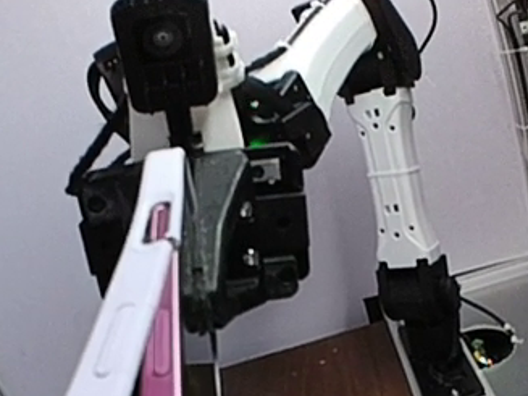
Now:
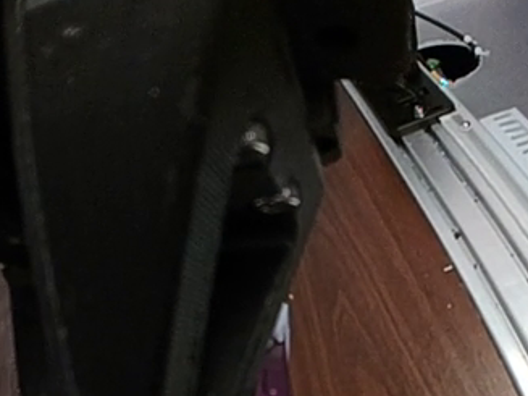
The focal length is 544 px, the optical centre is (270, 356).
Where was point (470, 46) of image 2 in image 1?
[508, 332]
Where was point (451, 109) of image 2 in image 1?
[481, 393]
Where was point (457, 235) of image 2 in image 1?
out of view
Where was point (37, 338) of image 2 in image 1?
moved
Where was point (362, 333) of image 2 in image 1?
out of view
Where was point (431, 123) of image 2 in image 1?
out of view
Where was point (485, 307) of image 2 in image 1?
out of view
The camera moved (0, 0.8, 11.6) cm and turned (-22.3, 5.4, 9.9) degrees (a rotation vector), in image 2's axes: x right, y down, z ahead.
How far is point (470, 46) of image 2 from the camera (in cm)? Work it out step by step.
Same point in image 1: (508, 332)
Lens distortion: too large to triangulate
Estimated depth ~ 49.9 cm
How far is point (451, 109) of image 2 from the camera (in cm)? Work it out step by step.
Same point in image 1: (481, 393)
Lens distortion: too large to triangulate
Estimated depth ~ 45.0 cm
